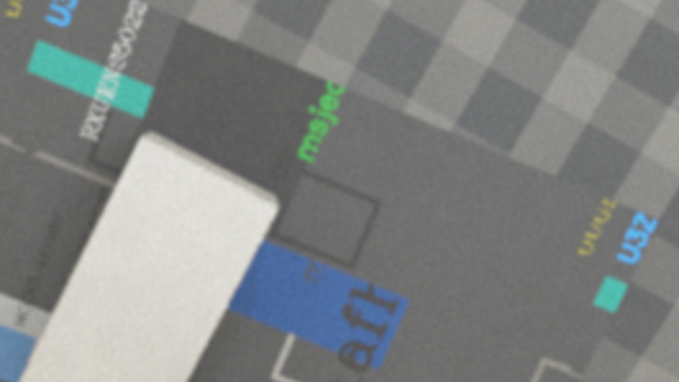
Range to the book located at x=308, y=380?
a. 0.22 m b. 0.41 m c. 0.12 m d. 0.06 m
a
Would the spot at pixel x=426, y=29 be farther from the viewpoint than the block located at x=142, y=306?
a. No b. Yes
b
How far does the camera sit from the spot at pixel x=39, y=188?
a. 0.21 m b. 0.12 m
a
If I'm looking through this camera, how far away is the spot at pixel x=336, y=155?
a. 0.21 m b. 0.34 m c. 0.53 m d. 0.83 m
a
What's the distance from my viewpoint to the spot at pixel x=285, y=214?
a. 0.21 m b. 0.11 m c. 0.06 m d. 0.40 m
a
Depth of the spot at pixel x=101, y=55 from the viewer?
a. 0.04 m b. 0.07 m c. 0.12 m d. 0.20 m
d
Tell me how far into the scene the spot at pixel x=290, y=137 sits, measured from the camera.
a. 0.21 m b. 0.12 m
a
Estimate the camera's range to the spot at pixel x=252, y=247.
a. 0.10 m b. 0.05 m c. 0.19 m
c
